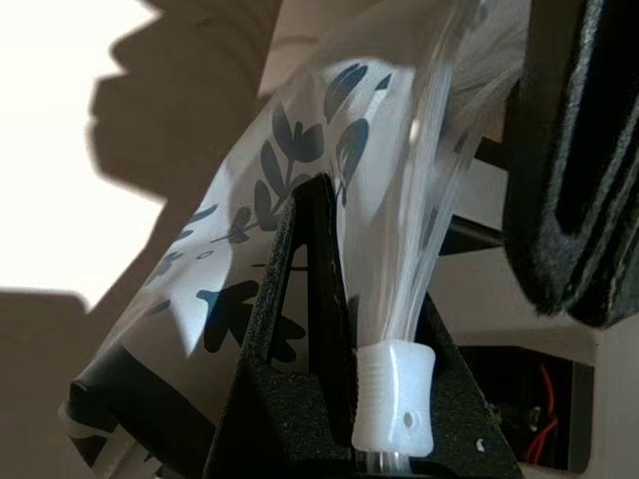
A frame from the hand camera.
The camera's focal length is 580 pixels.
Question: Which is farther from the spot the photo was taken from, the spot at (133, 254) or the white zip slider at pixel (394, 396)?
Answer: The spot at (133, 254)

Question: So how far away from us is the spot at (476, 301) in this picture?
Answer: About 12.5 inches

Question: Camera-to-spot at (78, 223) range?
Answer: About 8.9 inches

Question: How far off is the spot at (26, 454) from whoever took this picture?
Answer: About 8.1 inches

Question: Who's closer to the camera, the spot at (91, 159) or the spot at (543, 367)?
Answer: The spot at (91, 159)

